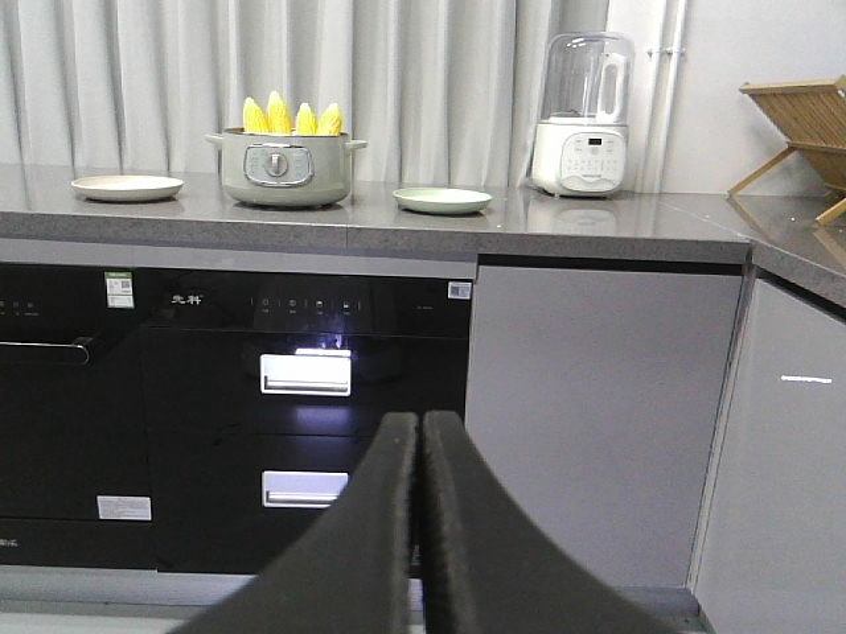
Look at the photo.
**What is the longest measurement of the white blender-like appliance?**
Probably 0.37 metres.

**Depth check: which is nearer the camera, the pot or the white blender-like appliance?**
It's the pot.

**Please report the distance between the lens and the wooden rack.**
Its depth is about 1.41 metres.

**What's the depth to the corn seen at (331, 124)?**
Looks like 1.29 metres.

